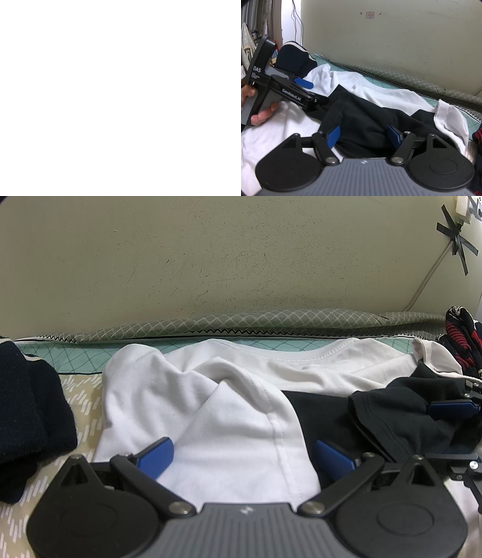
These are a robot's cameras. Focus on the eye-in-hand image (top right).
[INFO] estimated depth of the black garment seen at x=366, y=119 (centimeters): 15.6
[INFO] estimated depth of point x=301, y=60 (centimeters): 36.6
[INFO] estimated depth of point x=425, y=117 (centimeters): 18.5
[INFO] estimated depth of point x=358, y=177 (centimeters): 4.4
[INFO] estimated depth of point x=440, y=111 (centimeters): 17.8
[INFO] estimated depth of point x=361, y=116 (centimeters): 15.8
